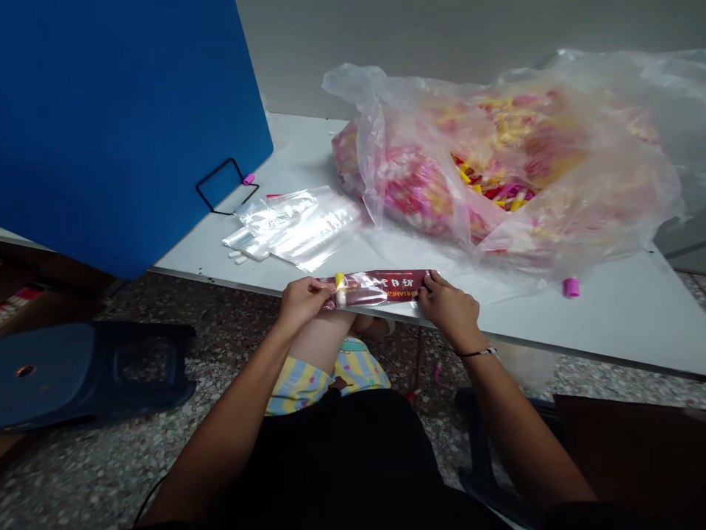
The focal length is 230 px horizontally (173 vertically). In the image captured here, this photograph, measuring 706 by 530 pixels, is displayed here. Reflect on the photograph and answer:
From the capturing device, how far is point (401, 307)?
1.305ft

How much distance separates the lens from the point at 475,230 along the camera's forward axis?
47.1cm

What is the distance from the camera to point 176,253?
0.418m

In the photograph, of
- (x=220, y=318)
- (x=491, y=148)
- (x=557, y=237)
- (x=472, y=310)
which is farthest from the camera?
(x=220, y=318)

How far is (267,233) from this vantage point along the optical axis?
440 mm

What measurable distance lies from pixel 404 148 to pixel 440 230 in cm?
22.6

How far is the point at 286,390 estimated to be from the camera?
32.1 cm

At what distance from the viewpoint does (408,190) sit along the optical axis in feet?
1.484

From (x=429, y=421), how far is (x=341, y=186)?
1079 millimetres

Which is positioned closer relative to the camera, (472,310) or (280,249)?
(472,310)

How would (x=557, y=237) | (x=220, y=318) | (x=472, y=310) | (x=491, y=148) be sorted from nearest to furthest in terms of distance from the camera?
1. (x=472, y=310)
2. (x=557, y=237)
3. (x=491, y=148)
4. (x=220, y=318)

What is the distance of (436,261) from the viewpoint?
461 millimetres

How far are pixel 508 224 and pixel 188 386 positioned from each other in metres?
1.185

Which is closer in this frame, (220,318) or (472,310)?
(472,310)

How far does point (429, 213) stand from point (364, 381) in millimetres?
415

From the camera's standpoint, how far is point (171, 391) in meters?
0.740

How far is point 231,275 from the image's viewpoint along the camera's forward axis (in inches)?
15.91

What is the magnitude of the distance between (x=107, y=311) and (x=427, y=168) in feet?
4.771

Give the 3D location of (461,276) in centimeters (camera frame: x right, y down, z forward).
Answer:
(20.0, 2.9, 45.0)

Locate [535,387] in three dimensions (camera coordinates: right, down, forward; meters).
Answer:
(0.652, 0.584, 0.893)

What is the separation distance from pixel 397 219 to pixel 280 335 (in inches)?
14.72

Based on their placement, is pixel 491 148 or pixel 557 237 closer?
pixel 557 237

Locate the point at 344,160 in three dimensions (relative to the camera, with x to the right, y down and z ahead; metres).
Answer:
(-0.021, -0.336, 0.558)
